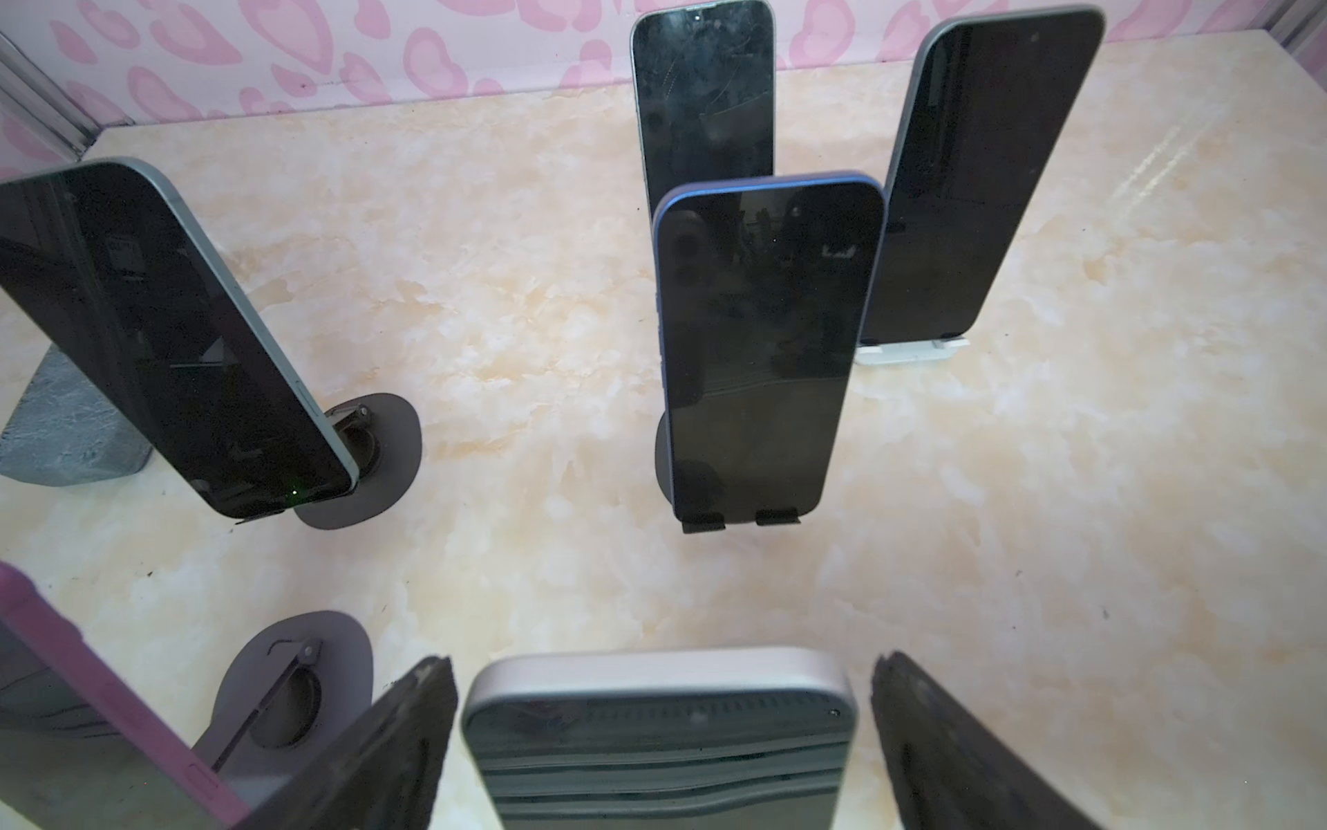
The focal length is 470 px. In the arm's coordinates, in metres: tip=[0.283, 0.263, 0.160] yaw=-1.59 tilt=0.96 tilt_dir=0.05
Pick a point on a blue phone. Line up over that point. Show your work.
Blue phone: pixel (767, 249)
Where the gripper would land: (661, 683)
Gap right in the picture ≈ 0.033 m
Gap up in the picture ≈ 0.111 m
Picture right, in the arm's axes = (cos(yaw), sin(yaw)) = (cos(-1.59), sin(-1.59)) = (-0.019, -1.000)
Picture up, in the arm's axes = (-sin(yaw), cos(yaw)) = (1.000, -0.019)
Move = gap right × picture right + gap up × picture up = 0.033 × (-0.019, -1.000) + 0.111 × (1.000, -0.019) = (0.110, -0.035) m
New position = tip + move = (0.283, 0.263) + (0.110, -0.035) = (0.393, 0.228) m
Distance to move = √(0.110² + (-0.035)²) = 0.115 m
Lined up before moving (within 0.02 m)? 0.115 ≥ 0.02, so no
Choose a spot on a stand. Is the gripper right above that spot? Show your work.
Stand: pixel (375, 422)
Where the gripper would land: (661, 683)
Gap right in the picture ≈ -0.200 m
Gap up in the picture ≈ 0.139 m
Picture right, in the arm's axes = (cos(yaw), sin(yaw)) = (cos(-1.59), sin(-1.59)) = (-0.019, -1.000)
Picture up, in the arm's axes = (-sin(yaw), cos(yaw)) = (1.000, -0.019)
Move = gap right × picture right + gap up × picture up = -0.200 × (-0.019, -1.000) + 0.139 × (1.000, -0.019) = (0.143, 0.197) m
New position = tip + move = (0.283, 0.263) + (0.143, 0.197) = (0.426, 0.460) m
Distance to move = √(0.143² + 0.197²) = 0.243 m
Lined up (within 0.02 m)? 0.243 ≥ 0.02, so no
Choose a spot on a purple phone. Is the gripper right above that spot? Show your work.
Purple phone: pixel (113, 741)
Where the gripper would land: (661, 683)
Gap right in the picture ≈ -0.166 m
Gap up in the picture ≈ -0.015 m
Picture right, in the arm's axes = (cos(yaw), sin(yaw)) = (cos(-1.59), sin(-1.59)) = (-0.019, -1.000)
Picture up, in the arm's axes = (-sin(yaw), cos(yaw)) = (1.000, -0.019)
Move = gap right × picture right + gap up × picture up = -0.166 × (-0.019, -1.000) + (-0.015) × (1.000, -0.019) = (-0.012, 0.166) m
New position = tip + move = (0.283, 0.263) + (-0.012, 0.166) = (0.271, 0.429) m
Distance to move = √((-0.012)² + 0.166²) = 0.166 m
Lined up (within 0.02 m)? 0.166 ≥ 0.02, so no
